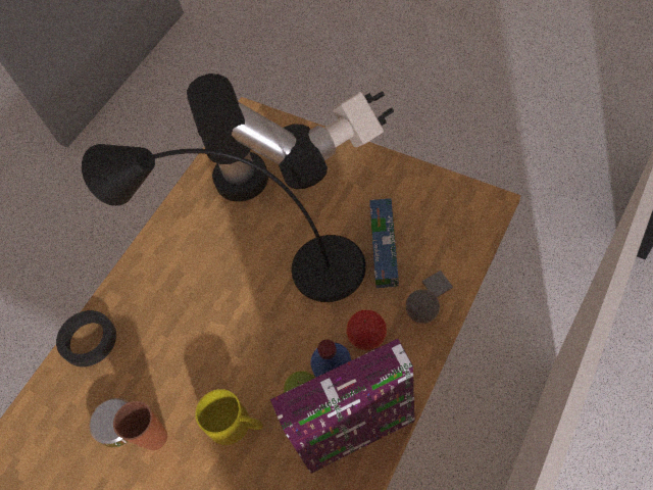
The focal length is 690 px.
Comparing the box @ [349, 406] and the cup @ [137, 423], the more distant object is the cup.
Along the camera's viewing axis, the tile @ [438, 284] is 1.4m out.
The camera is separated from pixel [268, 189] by 1.6m.
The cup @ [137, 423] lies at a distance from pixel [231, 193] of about 0.5m.
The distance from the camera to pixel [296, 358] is 1.3m.
